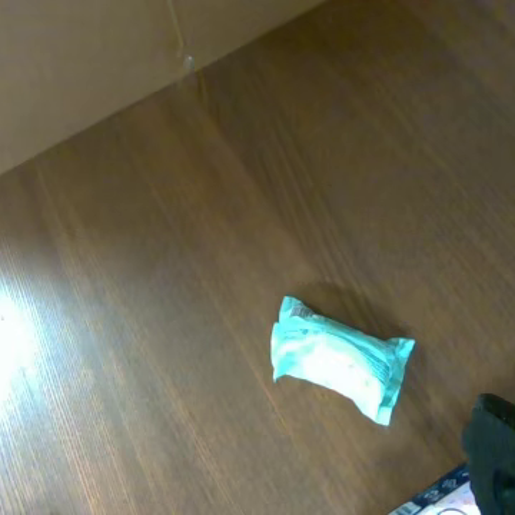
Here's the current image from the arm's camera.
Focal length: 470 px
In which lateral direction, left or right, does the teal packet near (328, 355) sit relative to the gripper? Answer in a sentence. To line up with the teal packet near (328, 355), the gripper must shift right.
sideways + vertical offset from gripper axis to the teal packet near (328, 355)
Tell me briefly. It's 73 mm right and 172 mm down.
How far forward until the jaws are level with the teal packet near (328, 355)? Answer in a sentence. The approach-axis offset between the TCP and the teal packet near (328, 355) is 244 mm.
